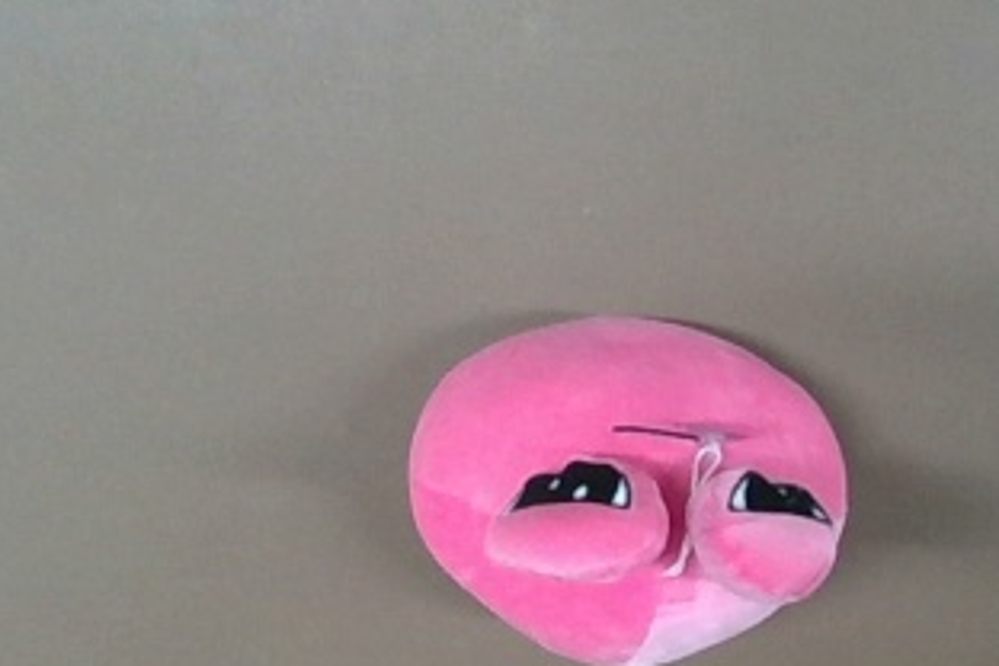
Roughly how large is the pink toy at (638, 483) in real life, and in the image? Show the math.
True size ≈ 17.4 cm
Edge pixels: (433, 552), (824, 421)
Size in pixels = √((824 − 433)² + (552 − 421)²) = 412 px
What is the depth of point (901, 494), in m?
0.589
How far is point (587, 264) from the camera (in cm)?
57.0
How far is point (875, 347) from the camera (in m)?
0.569
